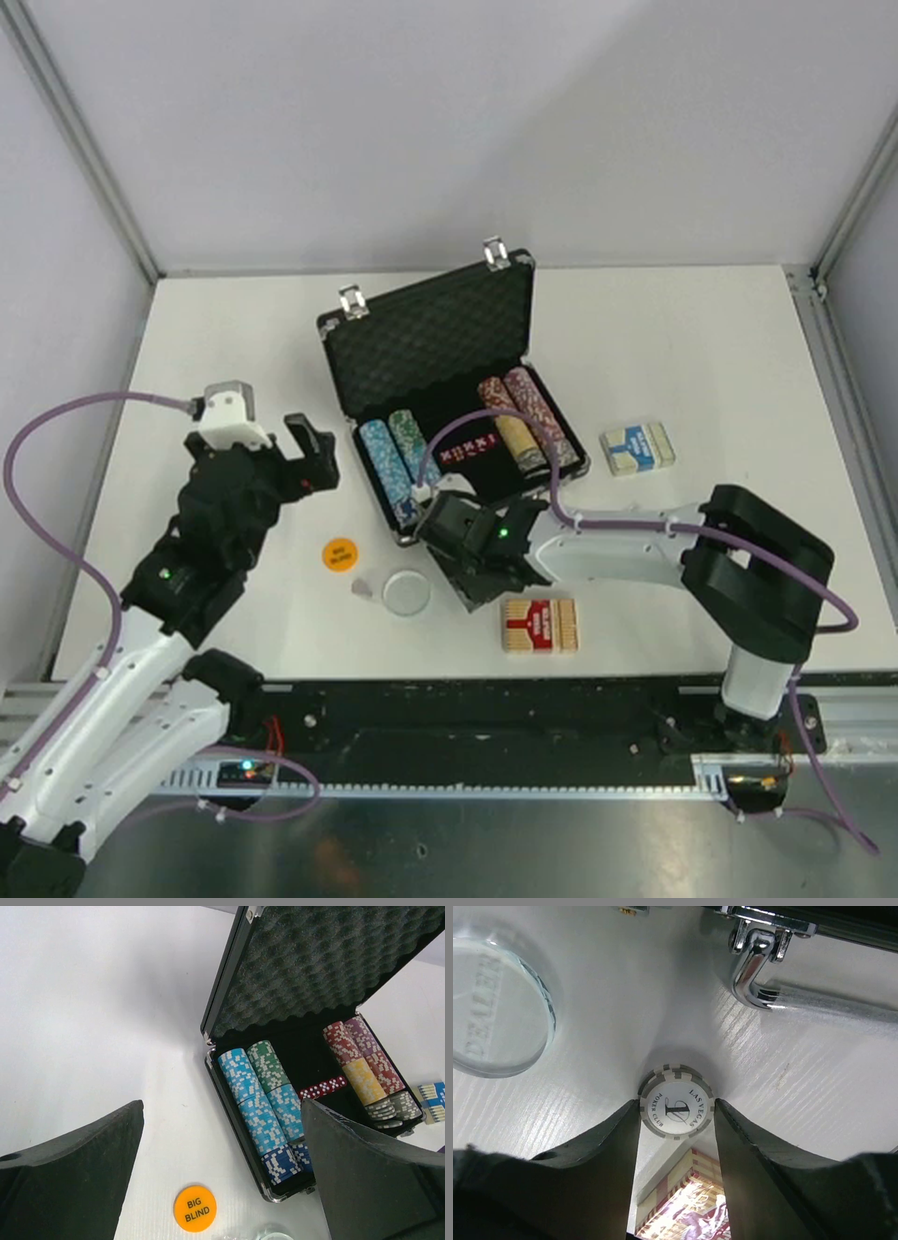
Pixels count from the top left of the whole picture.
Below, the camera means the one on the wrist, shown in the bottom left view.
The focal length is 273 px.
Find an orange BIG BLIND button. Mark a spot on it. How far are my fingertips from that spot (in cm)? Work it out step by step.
Where the fingertips would meet: pixel (221, 1107), depth ≈ 14.9 cm
Orange BIG BLIND button: pixel (195, 1207), depth ≈ 31.0 cm
Ahead = object depth − fingertip depth = 31.0 − 14.9 = 16.1 cm
Right of the fingertips ≈ -3.2 cm
Down from the fingertips ≈ 13.4 cm
Total distance = √(ahead² + right² + down²) = √(16.1² + (-3.2)² + 13.4²) = 21.2 cm
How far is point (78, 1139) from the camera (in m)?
0.091
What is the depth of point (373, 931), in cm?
29.7
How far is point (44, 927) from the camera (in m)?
0.412
